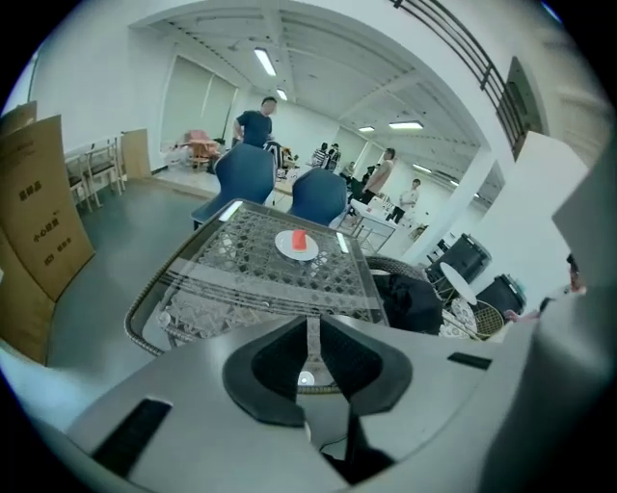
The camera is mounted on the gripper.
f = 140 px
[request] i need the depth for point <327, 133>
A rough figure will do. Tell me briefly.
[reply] Looks like 17 feet.
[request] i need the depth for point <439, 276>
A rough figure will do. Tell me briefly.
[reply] Looks like 6 feet.
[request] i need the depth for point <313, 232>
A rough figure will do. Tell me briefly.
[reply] Looks like 2 feet.
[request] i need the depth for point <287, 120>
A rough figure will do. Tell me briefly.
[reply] Looks like 16 feet.
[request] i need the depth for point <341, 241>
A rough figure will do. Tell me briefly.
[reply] Looks like 2 feet.
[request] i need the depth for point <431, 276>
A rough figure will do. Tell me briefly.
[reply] Looks like 6 feet.
